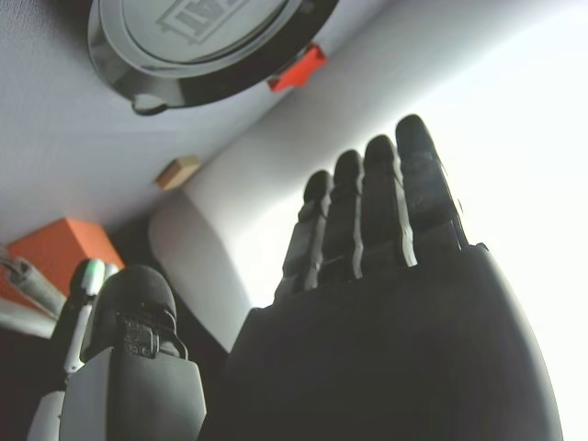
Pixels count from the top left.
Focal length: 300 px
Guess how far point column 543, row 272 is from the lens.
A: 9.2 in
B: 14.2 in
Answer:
B
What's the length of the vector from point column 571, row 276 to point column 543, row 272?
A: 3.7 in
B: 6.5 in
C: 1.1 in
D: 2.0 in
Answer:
C
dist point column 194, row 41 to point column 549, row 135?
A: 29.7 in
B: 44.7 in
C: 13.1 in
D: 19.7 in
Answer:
C
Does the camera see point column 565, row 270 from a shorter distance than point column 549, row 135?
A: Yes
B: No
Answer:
B
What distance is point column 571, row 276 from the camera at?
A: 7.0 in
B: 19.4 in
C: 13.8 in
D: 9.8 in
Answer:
C
